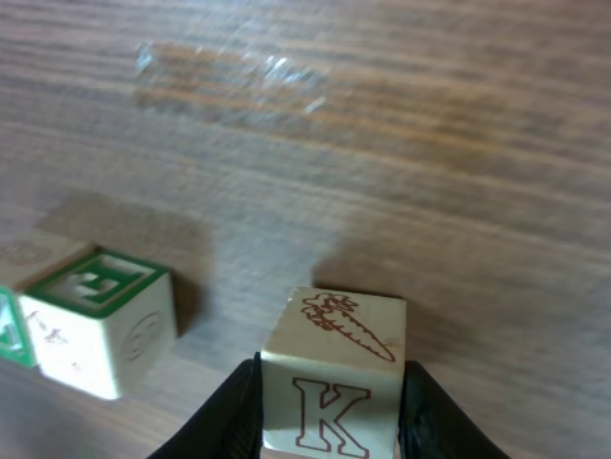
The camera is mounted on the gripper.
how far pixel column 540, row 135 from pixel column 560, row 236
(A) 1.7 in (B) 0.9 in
(B) 0.9 in
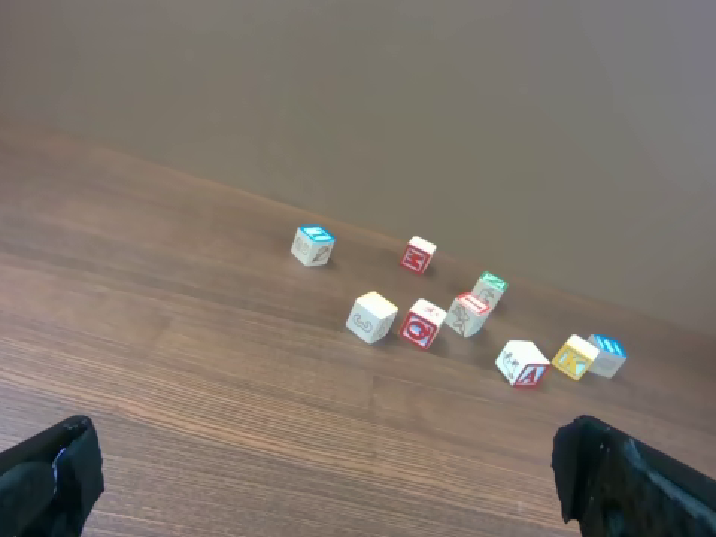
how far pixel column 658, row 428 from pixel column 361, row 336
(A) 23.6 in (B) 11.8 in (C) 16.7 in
(B) 11.8 in
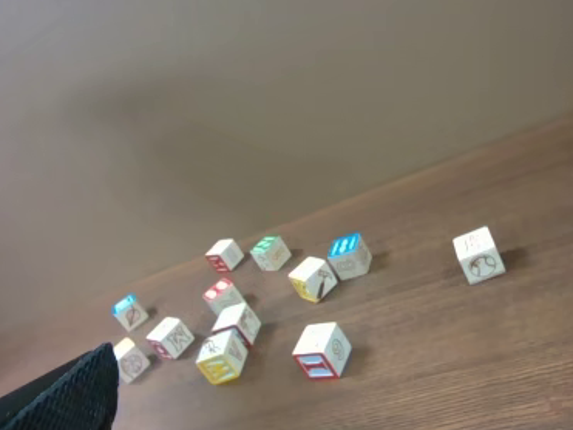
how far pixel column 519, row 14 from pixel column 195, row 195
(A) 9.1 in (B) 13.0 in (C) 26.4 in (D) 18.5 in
(D) 18.5 in
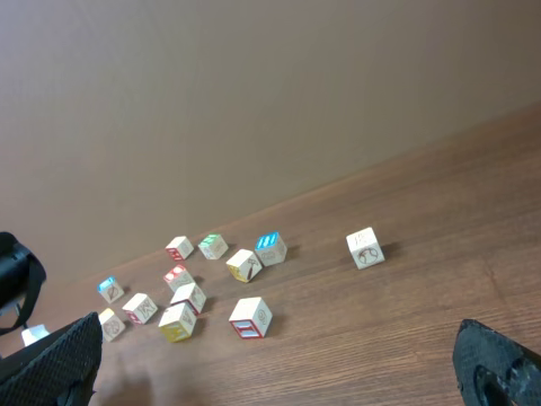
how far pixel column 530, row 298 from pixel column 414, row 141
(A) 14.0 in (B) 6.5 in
(A) 14.0 in
